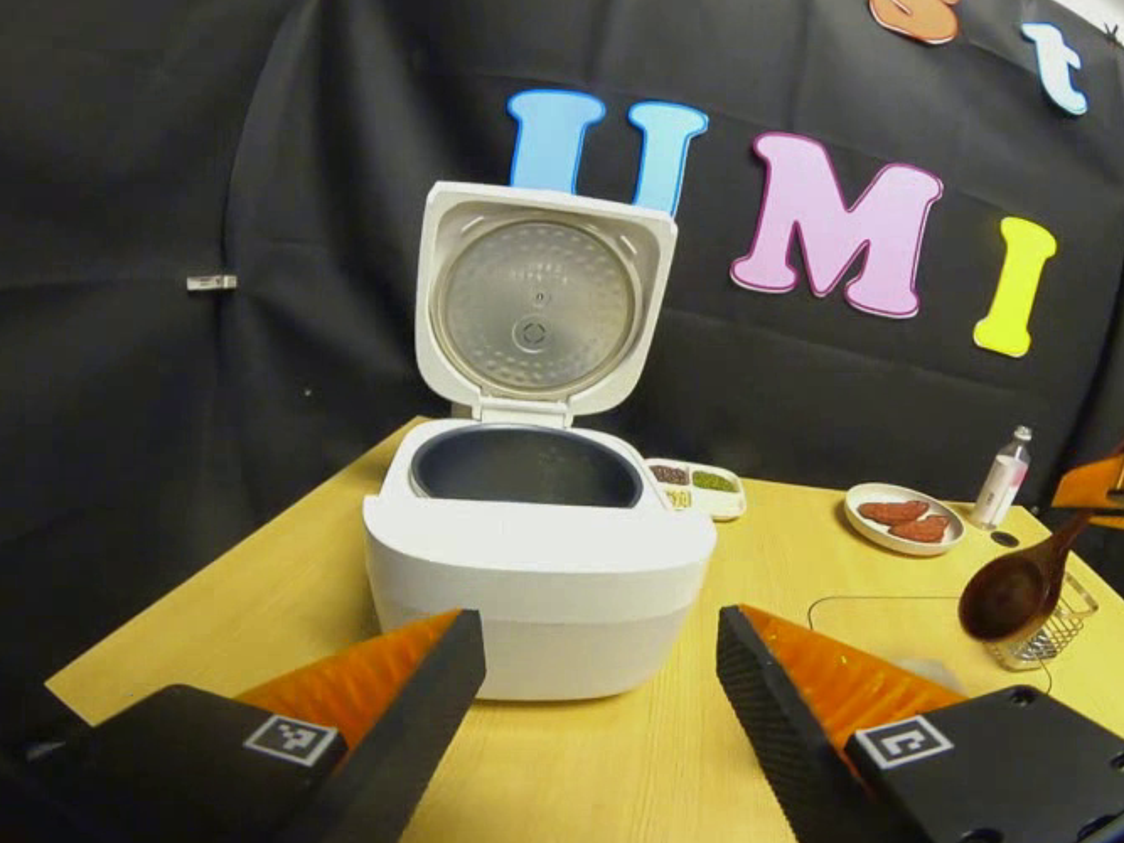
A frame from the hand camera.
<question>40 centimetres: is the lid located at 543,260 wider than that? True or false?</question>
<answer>false</answer>
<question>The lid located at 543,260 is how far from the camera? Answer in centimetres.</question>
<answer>49.2 centimetres</answer>
